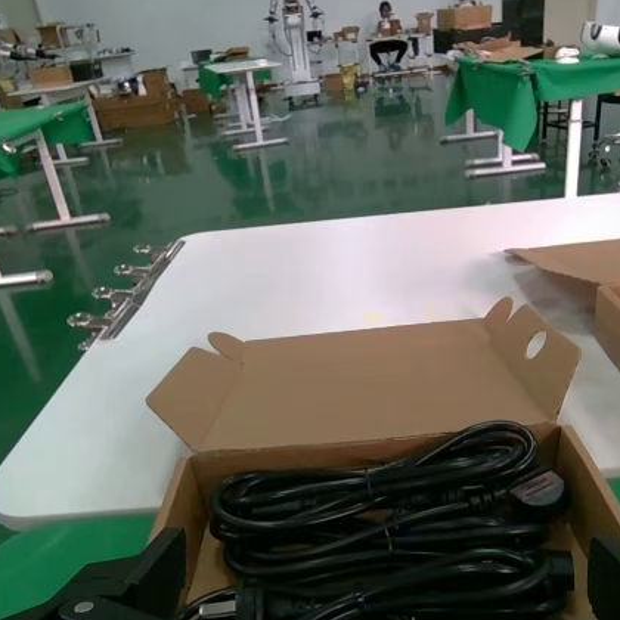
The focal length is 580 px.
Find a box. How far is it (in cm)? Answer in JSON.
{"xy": [470, 15], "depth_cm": 420.8}
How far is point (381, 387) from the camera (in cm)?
43.8
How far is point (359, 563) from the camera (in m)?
0.306
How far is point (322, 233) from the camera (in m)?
0.799
